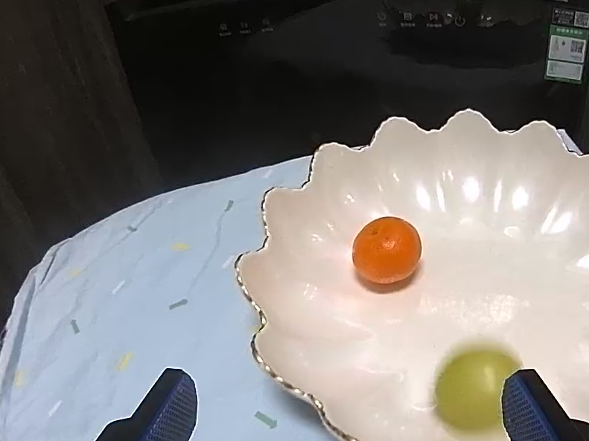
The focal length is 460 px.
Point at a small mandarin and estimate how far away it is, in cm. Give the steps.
Position in the image: (386, 251)
Edge pixels: (351, 251), (421, 251)
Size in the image = 421 - 351 = 70 px
Real size ≈ 4.5 cm
Distance from the camera = focal length * real size / size in the image = 460 * 4.5 / 70 = 29.6 cm
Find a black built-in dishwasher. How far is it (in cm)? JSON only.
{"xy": [355, 68], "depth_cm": 49.5}
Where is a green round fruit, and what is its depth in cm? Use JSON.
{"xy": [470, 391], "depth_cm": 20.7}
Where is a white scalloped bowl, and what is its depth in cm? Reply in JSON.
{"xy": [549, 224], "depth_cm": 32.8}
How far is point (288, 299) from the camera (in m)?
0.275
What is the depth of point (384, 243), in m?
0.288
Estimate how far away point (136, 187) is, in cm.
67.3
